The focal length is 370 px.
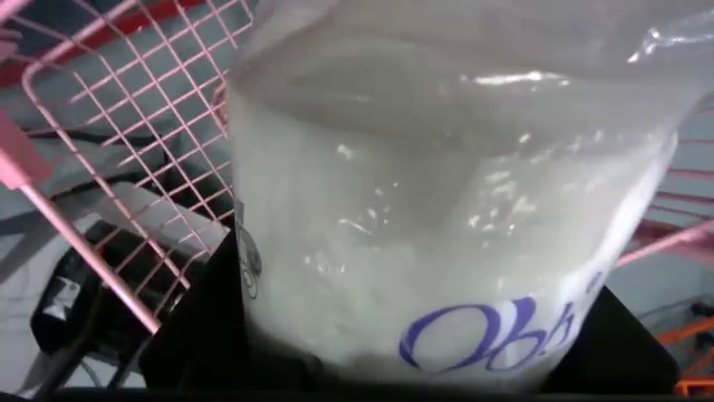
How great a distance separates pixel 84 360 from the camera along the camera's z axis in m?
0.764

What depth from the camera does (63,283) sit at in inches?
29.78

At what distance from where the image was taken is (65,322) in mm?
789

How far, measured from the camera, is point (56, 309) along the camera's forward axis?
0.773m

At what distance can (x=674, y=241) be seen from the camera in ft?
0.926

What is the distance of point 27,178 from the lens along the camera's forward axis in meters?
0.225

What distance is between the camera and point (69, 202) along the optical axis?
0.691m
